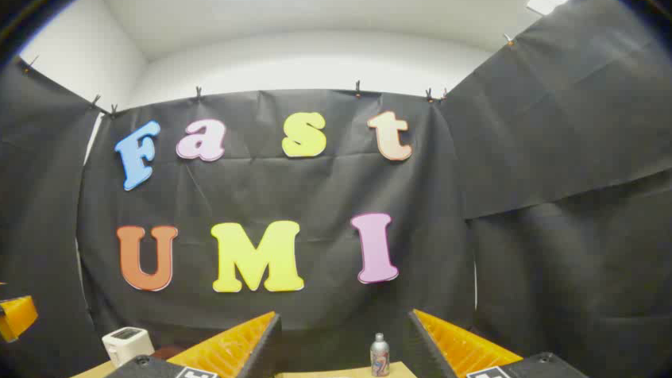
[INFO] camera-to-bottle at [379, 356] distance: 63 centimetres.
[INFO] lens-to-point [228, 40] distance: 155 centimetres.
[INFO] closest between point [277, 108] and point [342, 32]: Point [277, 108].
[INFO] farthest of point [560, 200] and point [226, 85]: Point [226, 85].
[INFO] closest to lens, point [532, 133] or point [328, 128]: Point [532, 133].
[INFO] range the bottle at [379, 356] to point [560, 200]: 80 centimetres.
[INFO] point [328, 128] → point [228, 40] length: 141 centimetres.
